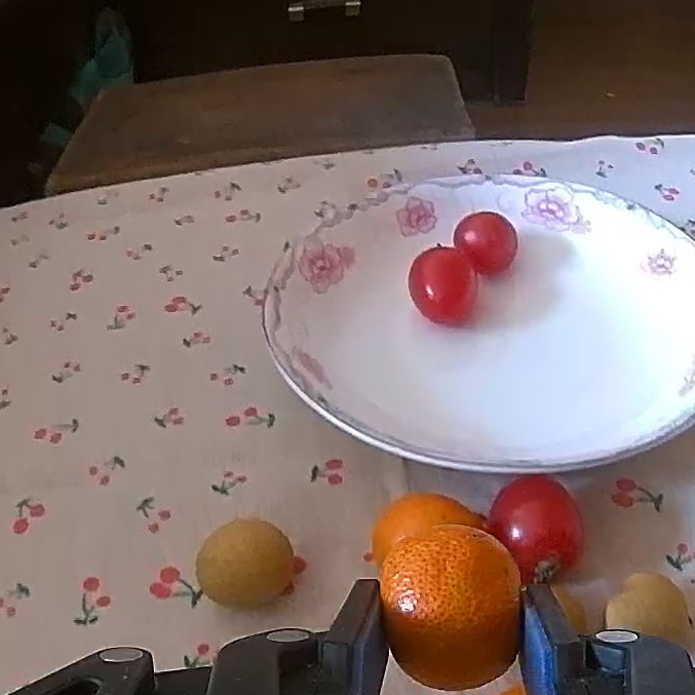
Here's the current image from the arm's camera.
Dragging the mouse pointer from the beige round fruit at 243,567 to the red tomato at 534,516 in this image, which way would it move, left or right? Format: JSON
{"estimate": "right"}
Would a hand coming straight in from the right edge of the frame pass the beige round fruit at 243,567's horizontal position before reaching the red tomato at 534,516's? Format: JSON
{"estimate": "no"}
